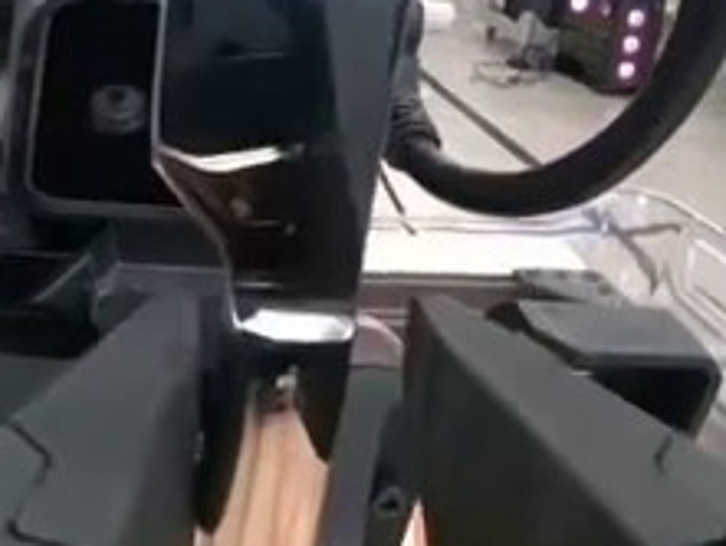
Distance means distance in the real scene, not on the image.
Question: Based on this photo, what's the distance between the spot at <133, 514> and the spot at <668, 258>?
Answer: Roughly 51.9 cm.

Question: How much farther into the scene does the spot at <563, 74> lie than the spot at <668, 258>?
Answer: Roughly 468.4 cm.

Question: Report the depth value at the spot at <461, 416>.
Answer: Roughly 8.9 cm.

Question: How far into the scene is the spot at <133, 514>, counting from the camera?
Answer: Roughly 6.9 cm.

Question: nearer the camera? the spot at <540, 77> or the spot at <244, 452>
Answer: The spot at <244, 452>.

